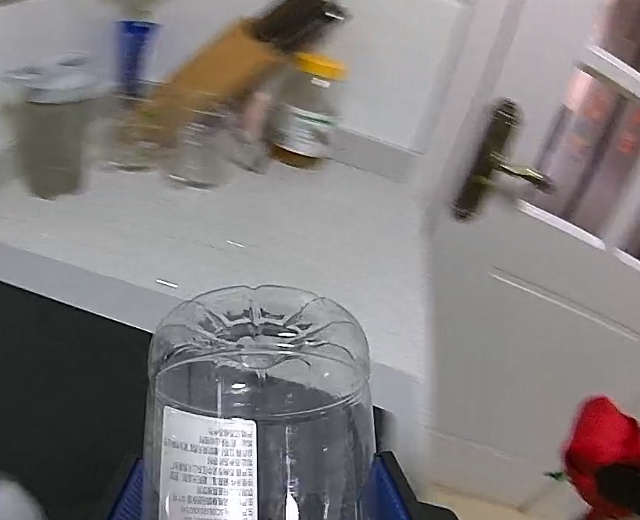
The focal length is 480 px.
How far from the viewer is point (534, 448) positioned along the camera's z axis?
3.722ft

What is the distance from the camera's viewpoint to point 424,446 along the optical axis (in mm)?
376

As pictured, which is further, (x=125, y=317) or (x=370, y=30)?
(x=370, y=30)

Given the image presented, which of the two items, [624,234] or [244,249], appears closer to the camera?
[244,249]

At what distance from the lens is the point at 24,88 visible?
424 millimetres

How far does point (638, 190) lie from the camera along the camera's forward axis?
744mm

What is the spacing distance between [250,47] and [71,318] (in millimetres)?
404

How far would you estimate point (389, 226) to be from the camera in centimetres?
67.4

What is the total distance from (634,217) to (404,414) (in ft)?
2.265

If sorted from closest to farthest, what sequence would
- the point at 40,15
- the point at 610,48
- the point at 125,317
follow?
the point at 125,317, the point at 40,15, the point at 610,48

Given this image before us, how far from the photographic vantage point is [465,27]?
0.662 m

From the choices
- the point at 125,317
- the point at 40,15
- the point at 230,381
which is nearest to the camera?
the point at 230,381

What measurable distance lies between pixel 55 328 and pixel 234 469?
34.8cm

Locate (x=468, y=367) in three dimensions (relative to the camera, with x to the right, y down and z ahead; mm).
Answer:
(337, 227, 1020)

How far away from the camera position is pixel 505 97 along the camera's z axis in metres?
0.711

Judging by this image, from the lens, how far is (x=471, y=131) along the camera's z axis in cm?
75.1

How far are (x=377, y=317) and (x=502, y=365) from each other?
63.5cm

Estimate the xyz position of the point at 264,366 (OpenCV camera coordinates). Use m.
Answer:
(-0.011, 0.022, 0.097)

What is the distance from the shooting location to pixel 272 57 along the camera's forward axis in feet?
1.946

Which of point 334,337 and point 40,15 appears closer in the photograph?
point 334,337

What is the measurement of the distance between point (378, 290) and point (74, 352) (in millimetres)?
327

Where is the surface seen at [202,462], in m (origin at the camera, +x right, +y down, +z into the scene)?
(-0.022, 0.039, 0.085)

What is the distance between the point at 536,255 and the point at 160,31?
775mm
